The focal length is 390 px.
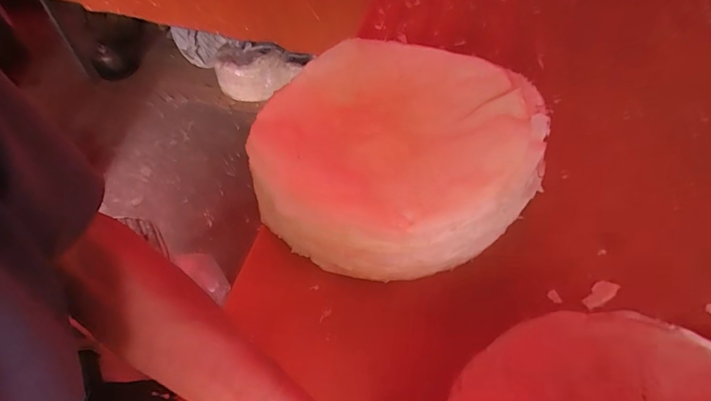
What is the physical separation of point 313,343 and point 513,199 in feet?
0.886

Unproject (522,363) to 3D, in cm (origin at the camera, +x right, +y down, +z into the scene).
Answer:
(16.2, 15.8, 37.5)

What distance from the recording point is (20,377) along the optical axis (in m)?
0.204

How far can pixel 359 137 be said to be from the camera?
522mm

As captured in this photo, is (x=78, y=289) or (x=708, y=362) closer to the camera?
(x=78, y=289)

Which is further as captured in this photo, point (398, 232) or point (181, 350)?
point (398, 232)

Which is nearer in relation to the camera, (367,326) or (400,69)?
(367,326)

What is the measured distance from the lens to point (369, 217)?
0.431 metres

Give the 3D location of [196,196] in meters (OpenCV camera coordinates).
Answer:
(-0.638, -0.016, 1.545)

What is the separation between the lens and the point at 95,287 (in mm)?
278

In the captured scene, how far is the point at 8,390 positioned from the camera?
198mm

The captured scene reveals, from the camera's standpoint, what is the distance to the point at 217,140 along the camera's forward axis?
1662 millimetres

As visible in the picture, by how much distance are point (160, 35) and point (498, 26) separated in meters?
1.877

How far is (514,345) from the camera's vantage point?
0.387 meters

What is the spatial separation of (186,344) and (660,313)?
44.9 cm

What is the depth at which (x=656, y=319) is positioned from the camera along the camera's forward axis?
0.392 m

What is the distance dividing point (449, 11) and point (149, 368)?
2.816 feet

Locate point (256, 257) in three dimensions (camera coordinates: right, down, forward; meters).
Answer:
(-0.124, 0.071, 0.482)

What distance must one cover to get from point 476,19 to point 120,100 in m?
1.874

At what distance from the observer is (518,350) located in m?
0.383

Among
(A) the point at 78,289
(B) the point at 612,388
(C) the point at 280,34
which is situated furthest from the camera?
(C) the point at 280,34

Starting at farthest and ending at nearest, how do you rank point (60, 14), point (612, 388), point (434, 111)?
point (60, 14) → point (434, 111) → point (612, 388)

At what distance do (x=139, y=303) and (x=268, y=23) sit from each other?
1324 millimetres
